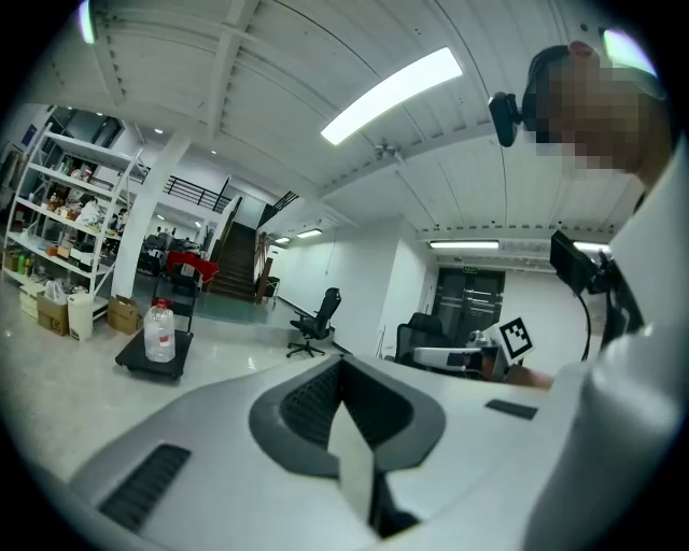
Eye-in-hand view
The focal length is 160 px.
From the viewpoint of this photo, the point at column 234, row 324 is 213 centimetres away.
Of the point at column 432, row 249 and the point at column 199, row 265, the more remote from the camera is the point at column 432, row 249.
From the viewpoint of this photo, the point at column 250, row 348 is 209 centimetres away.
